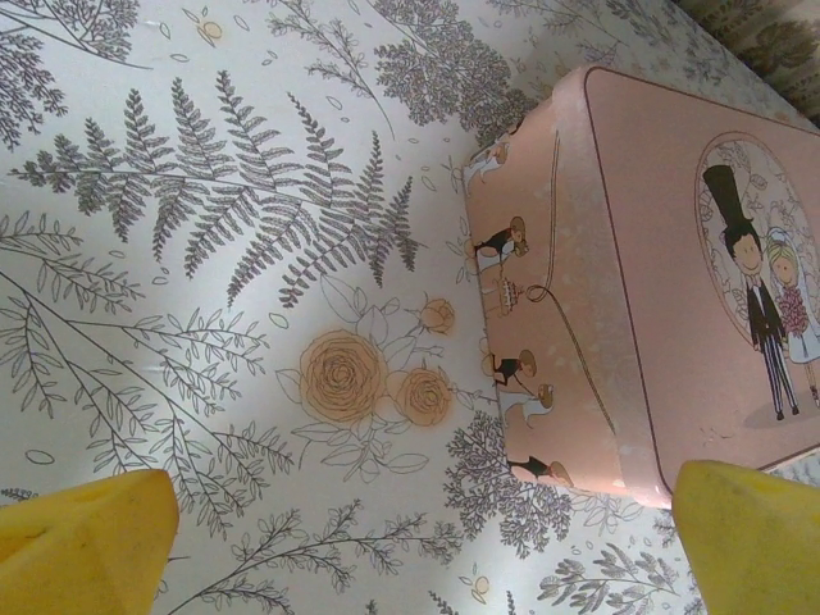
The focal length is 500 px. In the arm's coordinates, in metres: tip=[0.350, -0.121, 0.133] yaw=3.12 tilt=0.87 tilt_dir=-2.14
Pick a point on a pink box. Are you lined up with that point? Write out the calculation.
Pink box: at (645, 214)
Where the gripper would land if lowered straight down: (263, 468)
Gap right in the picture: about 0.123 m
Gap up in the picture: about 0.097 m
Picture right, in the arm's axes = (cos(yaw), sin(yaw)) = (cos(3.12), sin(3.12)) = (-1.000, 0.022)
Picture up, in the arm's axes = (-sin(yaw), cos(yaw)) = (-0.022, -1.000)
Move = gap right * picture right + gap up * picture up = 0.123 * (-1.000, 0.022) + 0.097 * (-0.022, -1.000) = (-0.125, -0.094) m
New position = tip + move = (0.350, -0.121) + (-0.125, -0.094) = (0.225, -0.215) m
Distance to move = sqrt((-0.125)^2 + (-0.094)^2) = 0.156 m
Lined up (within 0.02 m)? 0.156 >= 0.02, so no
